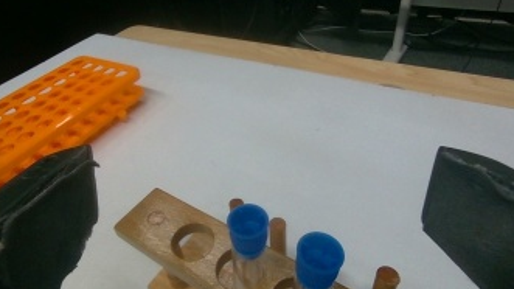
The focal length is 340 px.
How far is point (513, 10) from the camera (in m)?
1.36
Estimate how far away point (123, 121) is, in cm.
42.1
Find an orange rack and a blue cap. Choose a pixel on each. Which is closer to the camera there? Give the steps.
Orange rack: pixel (55, 114), depth ~ 36.6 cm
Blue cap: pixel (246, 218), depth ~ 13.7 cm
Compare the depths: 13.7 < 36.6
Closer to the camera: blue cap
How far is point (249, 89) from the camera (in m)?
0.44
